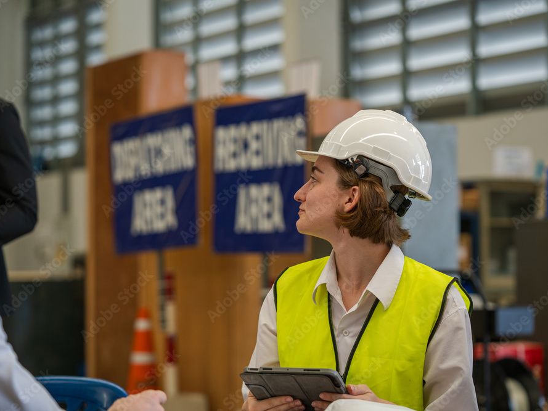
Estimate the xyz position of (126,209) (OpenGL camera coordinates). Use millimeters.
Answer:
(-1339, -39, -6111)

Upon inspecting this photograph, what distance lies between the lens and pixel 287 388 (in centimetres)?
170

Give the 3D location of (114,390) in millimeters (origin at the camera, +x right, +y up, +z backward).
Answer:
(-474, -549, -2005)

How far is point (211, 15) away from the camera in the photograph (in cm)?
1131

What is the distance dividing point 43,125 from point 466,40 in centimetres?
869

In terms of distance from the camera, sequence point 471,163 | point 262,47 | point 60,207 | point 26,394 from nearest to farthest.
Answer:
point 26,394, point 471,163, point 262,47, point 60,207

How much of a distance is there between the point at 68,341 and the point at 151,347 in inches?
49.6

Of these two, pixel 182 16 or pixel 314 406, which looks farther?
pixel 182 16

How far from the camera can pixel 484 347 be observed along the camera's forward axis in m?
3.63

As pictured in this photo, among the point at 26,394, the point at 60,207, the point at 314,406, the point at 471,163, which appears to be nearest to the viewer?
the point at 26,394

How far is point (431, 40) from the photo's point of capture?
29.6 feet

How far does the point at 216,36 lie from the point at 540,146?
5731 millimetres

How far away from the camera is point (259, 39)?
34.6 ft

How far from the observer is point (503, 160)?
7871mm

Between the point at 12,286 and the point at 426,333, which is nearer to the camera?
the point at 426,333

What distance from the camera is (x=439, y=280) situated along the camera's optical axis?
184 cm

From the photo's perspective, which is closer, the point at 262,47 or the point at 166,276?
the point at 166,276

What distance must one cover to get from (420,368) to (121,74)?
549cm

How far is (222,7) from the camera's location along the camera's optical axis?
36.6 ft

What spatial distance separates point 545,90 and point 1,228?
23.8ft

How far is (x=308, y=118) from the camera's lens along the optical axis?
477 centimetres

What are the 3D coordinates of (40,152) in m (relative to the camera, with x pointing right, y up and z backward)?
(-4.67, 1.06, -13.54)

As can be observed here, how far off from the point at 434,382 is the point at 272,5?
30.5ft
